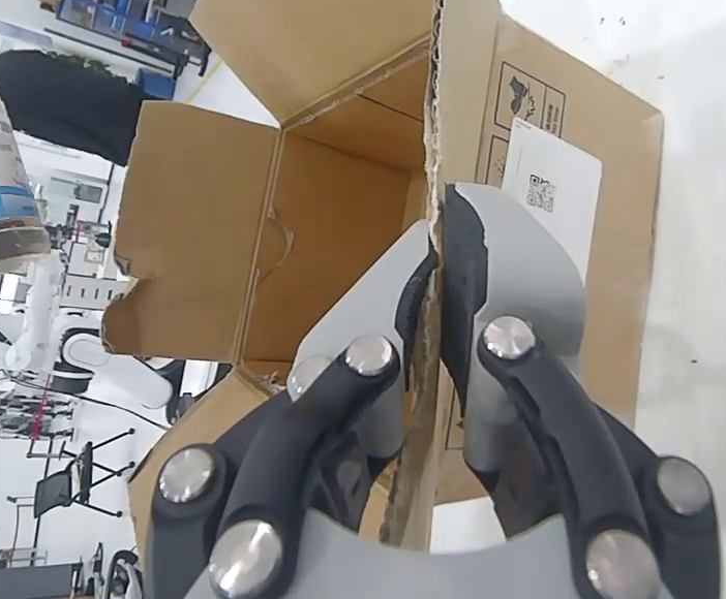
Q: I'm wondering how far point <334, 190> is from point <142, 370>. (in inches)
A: I'd say 80.9 inches.
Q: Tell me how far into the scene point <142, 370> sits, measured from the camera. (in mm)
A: About 2295 millimetres.
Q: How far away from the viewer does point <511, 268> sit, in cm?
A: 9.6 centimetres.
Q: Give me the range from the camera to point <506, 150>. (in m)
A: I'd estimate 0.204 metres.
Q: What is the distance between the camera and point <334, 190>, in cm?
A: About 48.6 centimetres.
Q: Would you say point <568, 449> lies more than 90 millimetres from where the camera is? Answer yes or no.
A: no
